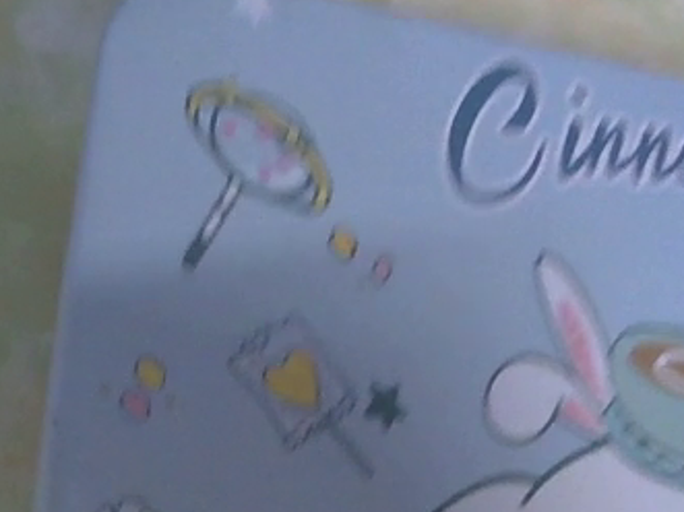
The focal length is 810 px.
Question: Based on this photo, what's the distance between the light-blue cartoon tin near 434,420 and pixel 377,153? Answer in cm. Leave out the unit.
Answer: 3.7

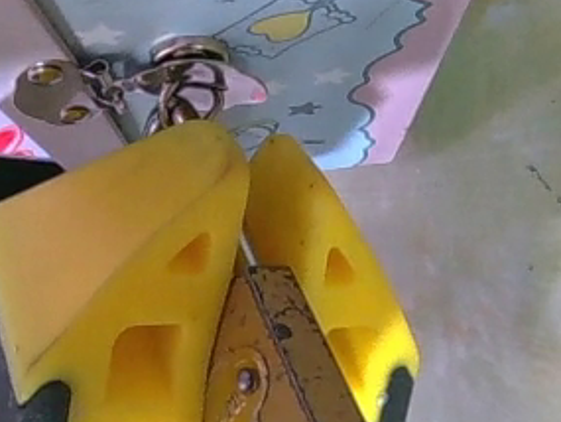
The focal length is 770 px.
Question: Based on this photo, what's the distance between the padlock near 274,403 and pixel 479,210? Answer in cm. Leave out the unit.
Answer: 9.3

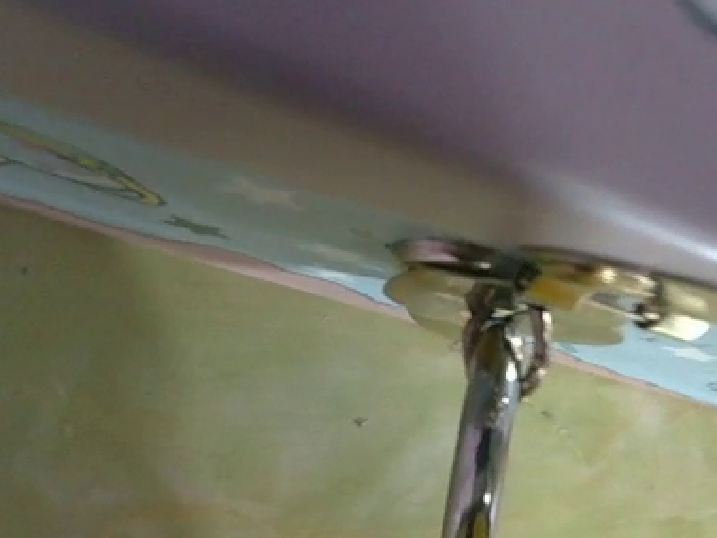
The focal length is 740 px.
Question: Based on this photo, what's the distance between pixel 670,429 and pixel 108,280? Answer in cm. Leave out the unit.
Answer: 9.1

